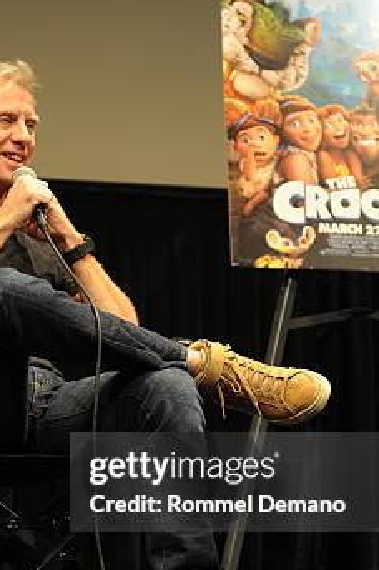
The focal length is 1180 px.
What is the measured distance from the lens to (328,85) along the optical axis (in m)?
3.04

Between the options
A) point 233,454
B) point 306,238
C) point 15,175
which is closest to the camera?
point 15,175

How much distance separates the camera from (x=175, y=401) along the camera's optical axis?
6.52ft

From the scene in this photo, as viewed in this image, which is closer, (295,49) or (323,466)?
(295,49)

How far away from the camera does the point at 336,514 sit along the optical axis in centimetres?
418

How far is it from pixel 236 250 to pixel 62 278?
576 millimetres

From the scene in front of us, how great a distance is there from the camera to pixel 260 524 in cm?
409

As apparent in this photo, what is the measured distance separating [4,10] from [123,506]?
88.8 inches

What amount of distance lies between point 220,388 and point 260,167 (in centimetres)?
97

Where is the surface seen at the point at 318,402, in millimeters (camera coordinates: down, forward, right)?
(211, 2112, 230)

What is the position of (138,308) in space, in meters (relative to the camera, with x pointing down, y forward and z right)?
(0.08, 4.03, -0.17)

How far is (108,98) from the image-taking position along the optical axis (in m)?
4.08

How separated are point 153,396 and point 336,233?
1.12 meters

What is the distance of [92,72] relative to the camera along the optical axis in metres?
4.08

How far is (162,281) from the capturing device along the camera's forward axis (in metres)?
4.08

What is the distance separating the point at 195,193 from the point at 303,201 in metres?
1.18

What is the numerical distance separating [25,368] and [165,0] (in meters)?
2.44

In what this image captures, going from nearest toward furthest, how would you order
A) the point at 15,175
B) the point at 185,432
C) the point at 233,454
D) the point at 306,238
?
the point at 185,432 < the point at 15,175 < the point at 306,238 < the point at 233,454

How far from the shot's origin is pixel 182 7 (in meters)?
4.18

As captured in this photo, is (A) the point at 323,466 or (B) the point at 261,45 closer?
(B) the point at 261,45

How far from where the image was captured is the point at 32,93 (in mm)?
2551

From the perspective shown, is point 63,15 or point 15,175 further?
point 63,15

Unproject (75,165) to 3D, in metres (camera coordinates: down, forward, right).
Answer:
(-0.41, 4.01, -0.39)
